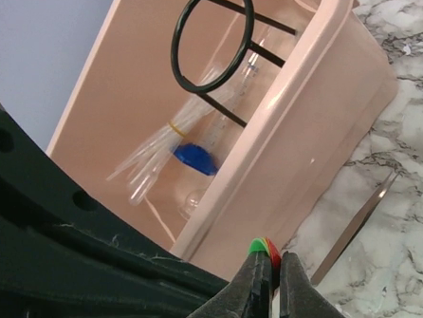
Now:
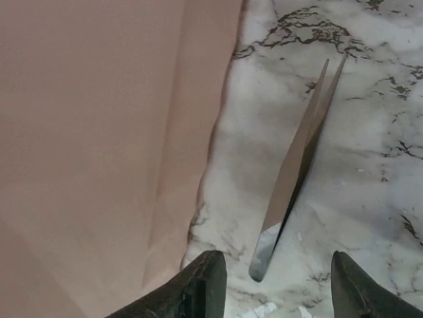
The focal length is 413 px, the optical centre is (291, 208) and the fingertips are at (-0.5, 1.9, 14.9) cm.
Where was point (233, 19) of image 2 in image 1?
[350, 150]
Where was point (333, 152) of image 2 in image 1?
[381, 215]
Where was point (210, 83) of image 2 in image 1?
[332, 171]
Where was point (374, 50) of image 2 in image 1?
[410, 174]
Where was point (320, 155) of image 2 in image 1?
[373, 216]
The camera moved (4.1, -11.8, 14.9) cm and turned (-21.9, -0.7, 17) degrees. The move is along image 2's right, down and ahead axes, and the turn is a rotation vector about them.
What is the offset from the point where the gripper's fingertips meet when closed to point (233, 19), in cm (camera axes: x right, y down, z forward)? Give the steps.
Match in image 1: (350, 150)
Lens distortion: small
Corrected for the turn = (350, 150) rotated by (21.9, 0.7, -17) degrees = (316, -46)
Shift in x = 316 - 233 = 83 px
Pixels from centre = 316 - 291 = 25 px
Depth = (focal length * move right - pixels from centre * move ahead) / shift = (413 * 4.1 - 25 * 14.9) / 83 = (1693.3 - 372.5) / 83 = 1320.8 / 83 = 15.9 cm
Right of the camera = (x - centre x) * depth / focal length = (233 - 291) * 15.9 / 413 = -2.2 cm
Down from the camera = (y - centre y) * depth / focal length = (19 - 208) * 15.9 / 413 = -7.3 cm
Offset = (right, down, depth) - fingertips = (-2.2, -7.3, 15.9) - (-0.5, 1.9, 14.9) = (-1.7, -9.2, 1.0) cm
Would the fingertips close on that exact spot? no
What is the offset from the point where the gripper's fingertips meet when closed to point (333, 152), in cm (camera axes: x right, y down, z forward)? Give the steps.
Match in image 1: (381, 215)
Lens distortion: small
Corrected for the turn = (381, 215) rotated by (21.9, 0.7, -17) degrees = (367, 21)
Shift in y = 21 - 152 = -131 px
Pixels from centre = 21 - 208 = -187 px
Depth = (focal length * move down - pixels from centre * move ahead) / shift = (413 * (-11.8) - (-187) * 14.9) / (-131) = (-4873.4 - (-2786.3)) / (-131) = -2087.1 / (-131) = 15.9 cm
Right of the camera = (x - centre x) * depth / focal length = (333 - 291) * 15.9 / 413 = 1.6 cm
Down from the camera = (y - centre y) * depth / focal length = (152 - 208) * 15.9 / 413 = -2.2 cm
Offset = (right, down, depth) - fingertips = (1.6, -2.2, 15.9) - (-0.5, 1.9, 14.9) = (2.1, -4.1, 1.0) cm
Would the fingertips close on that exact spot? no
